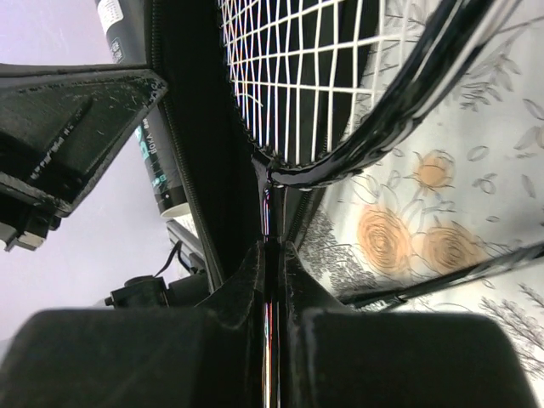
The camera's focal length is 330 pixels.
Query: When you look at this photo, can you tell me which of the two, pixel <70, 257> or pixel <512, 94>, is positioned farther away from the camera that took it?
Result: Pixel <70, 257>.
Query: Is it the case that pixel <461, 246> is closer to the camera than pixel <161, 279>? (yes/no)
Result: yes
Query: The black tube at pixel <161, 161> and pixel <447, 138>: which of them is farther from the lens?
Result: The black tube at pixel <161, 161> is further.
Query: What's the depth to pixel <360, 321>? Use cm.
Result: Depth: 3.3 centimetres.
Query: How far back from the lens is pixel <114, 365>? Use cm.
Result: Approximately 3.0 centimetres.
Query: What's the 3D distance the black tube at pixel <161, 161> to pixel <360, 321>? Use cm.
Result: That's roughly 42.8 centimetres.
